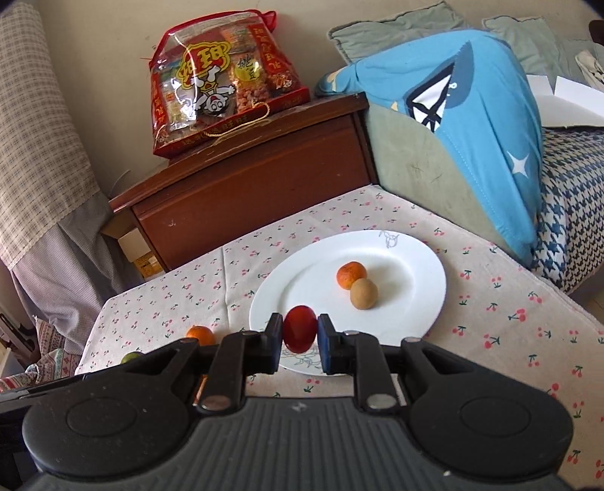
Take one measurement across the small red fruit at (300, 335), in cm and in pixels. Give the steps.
Actual size: about 2.5 cm
Endpoints: (300, 305), (300, 353)
Size in the image = 353 - 305 = 48 px
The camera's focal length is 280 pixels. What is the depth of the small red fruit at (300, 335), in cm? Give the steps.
Depth = focal length * actual size / size in the image = 280 * 2.5 / 48 = 14.6 cm
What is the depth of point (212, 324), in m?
0.319
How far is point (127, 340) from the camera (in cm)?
34.7
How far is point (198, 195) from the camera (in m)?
0.460
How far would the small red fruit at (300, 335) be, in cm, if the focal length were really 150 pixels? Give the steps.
Depth = focal length * actual size / size in the image = 150 * 2.5 / 48 = 7.8 cm
